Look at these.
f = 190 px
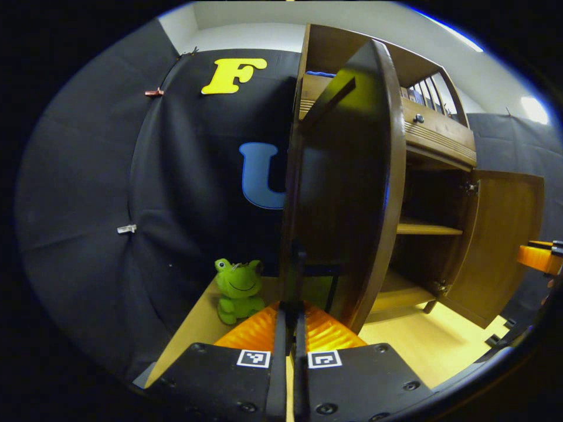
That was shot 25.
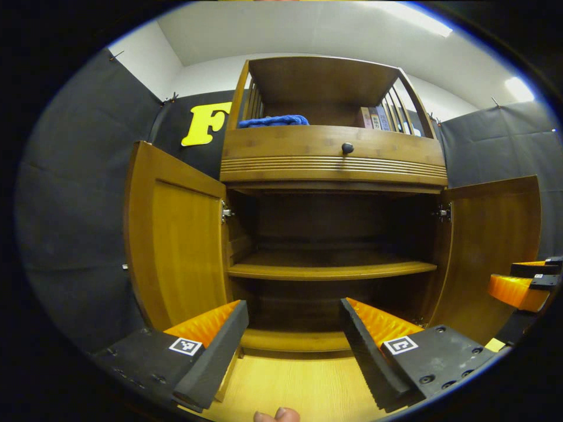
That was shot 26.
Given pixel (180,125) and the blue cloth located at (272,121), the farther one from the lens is pixel (180,125).
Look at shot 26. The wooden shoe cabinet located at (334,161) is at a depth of 15.2 inches.
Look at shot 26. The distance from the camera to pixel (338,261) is 20.0 inches.
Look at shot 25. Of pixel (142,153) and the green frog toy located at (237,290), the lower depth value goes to the green frog toy located at (237,290).
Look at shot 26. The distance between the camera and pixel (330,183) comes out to 15.5 inches.
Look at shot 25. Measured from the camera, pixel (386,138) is 2.9 inches away.
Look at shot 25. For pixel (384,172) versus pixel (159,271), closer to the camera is pixel (384,172).
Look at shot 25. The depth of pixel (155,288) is 29.1 inches.
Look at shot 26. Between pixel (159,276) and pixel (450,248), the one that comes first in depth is pixel (159,276).
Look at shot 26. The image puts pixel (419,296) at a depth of 15.8 inches.
